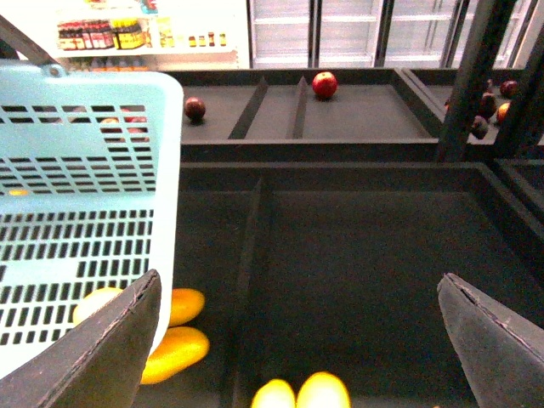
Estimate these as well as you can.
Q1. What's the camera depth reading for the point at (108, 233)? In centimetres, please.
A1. 46.4 centimetres.

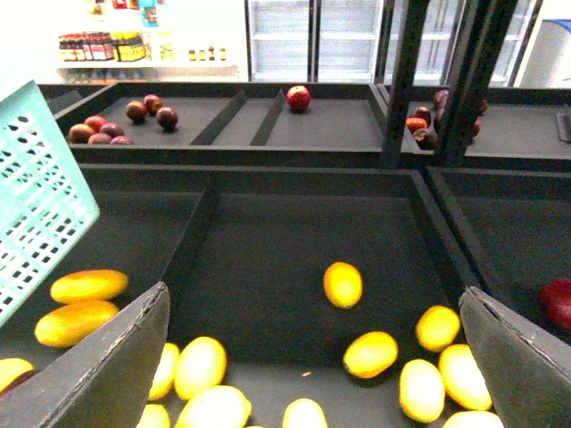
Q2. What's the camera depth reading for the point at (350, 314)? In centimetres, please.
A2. 62.4 centimetres.

